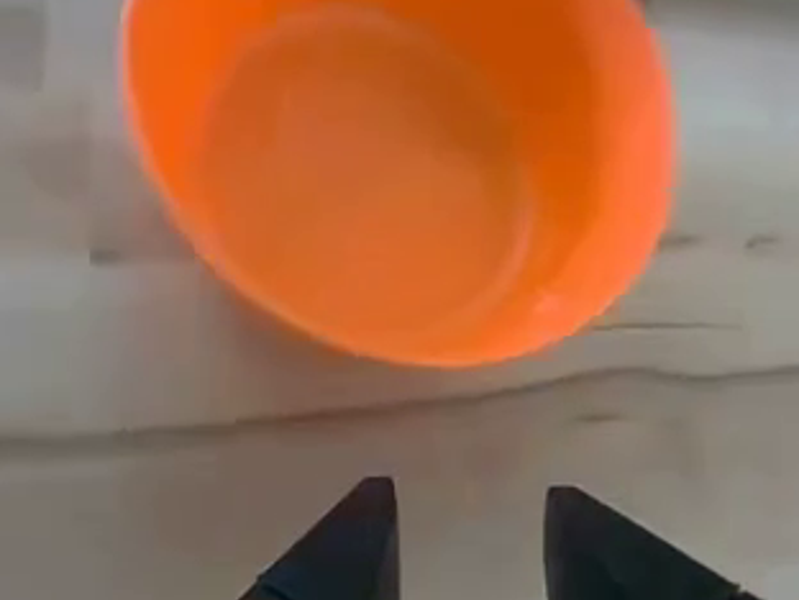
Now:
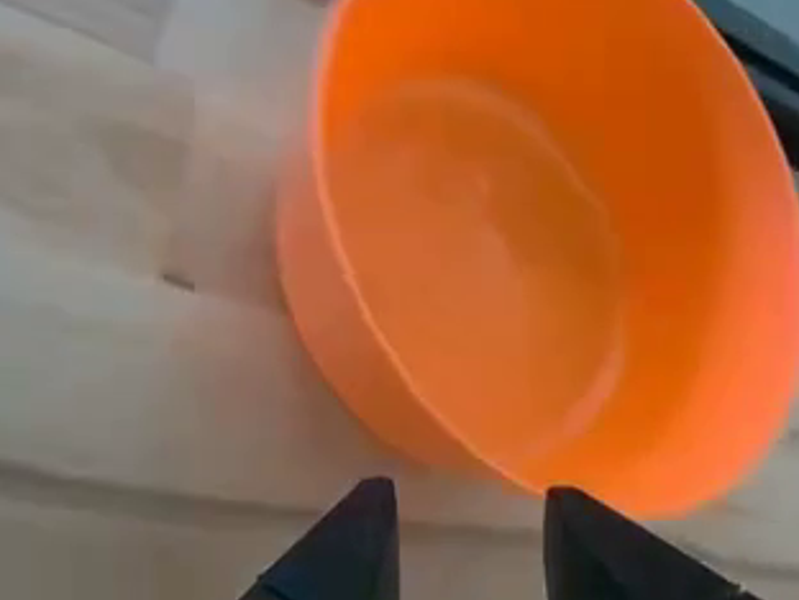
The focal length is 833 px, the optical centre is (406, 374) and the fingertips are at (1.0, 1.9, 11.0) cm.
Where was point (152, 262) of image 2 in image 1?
[82, 251]
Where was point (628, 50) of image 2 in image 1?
out of view
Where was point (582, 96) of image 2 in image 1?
out of view
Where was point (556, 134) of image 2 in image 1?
[430, 30]
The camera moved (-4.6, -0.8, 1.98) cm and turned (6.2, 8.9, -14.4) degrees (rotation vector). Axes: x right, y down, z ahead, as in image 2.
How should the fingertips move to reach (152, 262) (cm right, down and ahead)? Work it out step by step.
In image 1: (82, 251)
Lens distortion: small
With the camera's turn undone = (82, 251) rotated by (-6.2, -8.9, 14.4) degrees = (-37, 238)
Parallax in x = -37 - 152 = -189 px
Pixels from centre = -37 - 406 = -443 px
Depth = (focal length * move right - pixels from centre * move ahead) / parallax = (833 * (-4.6) - (-443) * 1.98) / (-189) = (-3831.8 - (-877.14)) / (-189) = -2954.66 / (-189) = 15.6 cm
Right of the camera = (x - centre x) * depth / focal length = (152 - 406) * 15.6 / 833 = -4.8 cm
Down from the camera = (y - centre y) * depth / focal length = (262 - 374) * 15.6 / 833 = -2.1 cm
From the fingertips = (right, down, depth) - fingertips = (-4.8, -2.1, 15.6) - (1.0, 1.9, 11.0) = (-5.8, -4.0, 4.6) cm
Between the fingers? no
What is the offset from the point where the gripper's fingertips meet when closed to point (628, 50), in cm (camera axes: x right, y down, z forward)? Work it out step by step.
In image 1: out of view, so can't triangulate
Depth by eye ≈ 18.5 cm
Right of the camera = (x - centre x) * depth / focal length = (628 - 406) * 18.5 / 833 = 4.9 cm
Down from the camera = (y - centre y) * depth / focal length = (50 - 374) * 18.5 / 833 = -7.2 cm
From the fingertips = (right, down, depth) - fingertips = (4.9, -7.2, 18.5) - (1.0, 1.9, 11.0) = (3.9, -9.1, 7.5) cm
Between the fingers? no
